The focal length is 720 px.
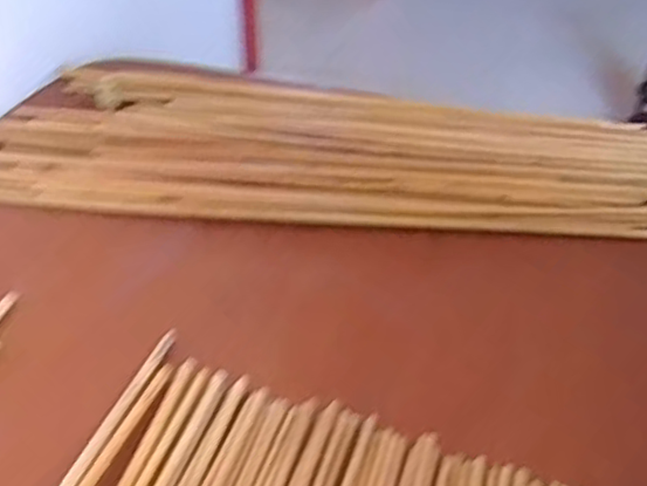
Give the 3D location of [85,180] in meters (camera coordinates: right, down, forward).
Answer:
(-0.187, -0.049, 0.571)

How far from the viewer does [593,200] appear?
1.808 feet

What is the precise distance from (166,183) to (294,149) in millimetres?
107

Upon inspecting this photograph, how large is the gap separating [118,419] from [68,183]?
0.23 m

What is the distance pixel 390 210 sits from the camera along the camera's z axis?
0.55 m

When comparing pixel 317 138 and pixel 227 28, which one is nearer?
pixel 317 138

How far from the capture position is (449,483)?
0.38 metres

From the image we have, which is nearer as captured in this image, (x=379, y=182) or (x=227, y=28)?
(x=379, y=182)

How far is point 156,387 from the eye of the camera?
0.42 metres

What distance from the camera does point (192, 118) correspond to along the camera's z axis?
2.023 ft

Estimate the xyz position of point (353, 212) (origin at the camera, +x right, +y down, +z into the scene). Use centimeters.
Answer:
(2.3, -2.3, 55.2)

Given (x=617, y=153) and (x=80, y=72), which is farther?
(x=80, y=72)

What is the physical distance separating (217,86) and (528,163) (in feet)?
0.94

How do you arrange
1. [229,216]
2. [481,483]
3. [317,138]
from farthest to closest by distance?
[317,138] → [229,216] → [481,483]

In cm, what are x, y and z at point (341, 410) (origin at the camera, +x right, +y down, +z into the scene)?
(1.0, 9.5, 40.9)

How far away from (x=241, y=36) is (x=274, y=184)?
57.0 cm

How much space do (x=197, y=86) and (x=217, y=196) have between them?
145 millimetres

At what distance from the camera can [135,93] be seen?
0.65 m

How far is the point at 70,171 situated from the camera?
0.58 metres

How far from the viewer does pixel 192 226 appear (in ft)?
1.80

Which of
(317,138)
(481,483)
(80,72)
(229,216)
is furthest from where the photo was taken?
(80,72)

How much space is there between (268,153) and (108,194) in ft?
0.42

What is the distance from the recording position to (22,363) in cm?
45.6
